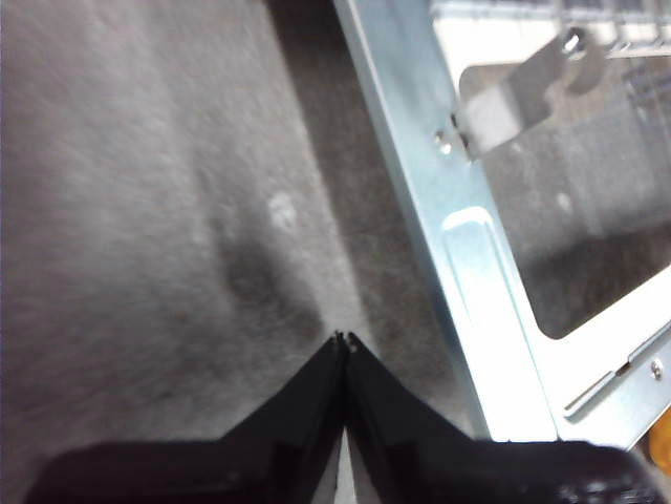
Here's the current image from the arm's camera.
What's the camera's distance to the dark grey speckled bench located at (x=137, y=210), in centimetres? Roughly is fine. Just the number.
13
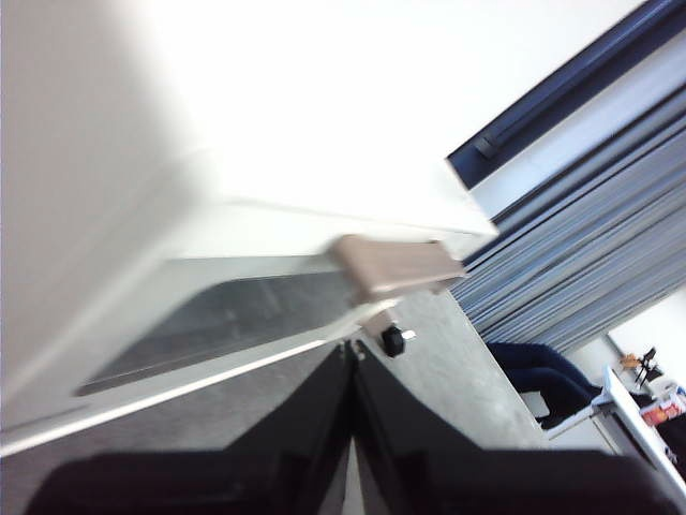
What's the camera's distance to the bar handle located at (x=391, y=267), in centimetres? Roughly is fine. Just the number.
22
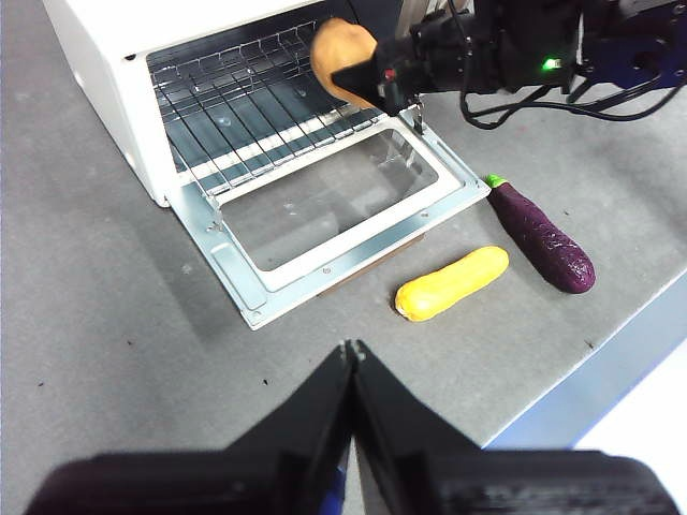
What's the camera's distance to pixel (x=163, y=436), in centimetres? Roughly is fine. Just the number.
40
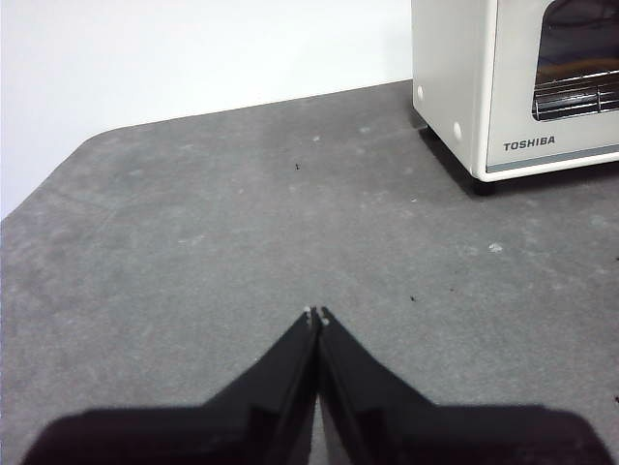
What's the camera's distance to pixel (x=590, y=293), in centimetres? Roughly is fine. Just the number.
28
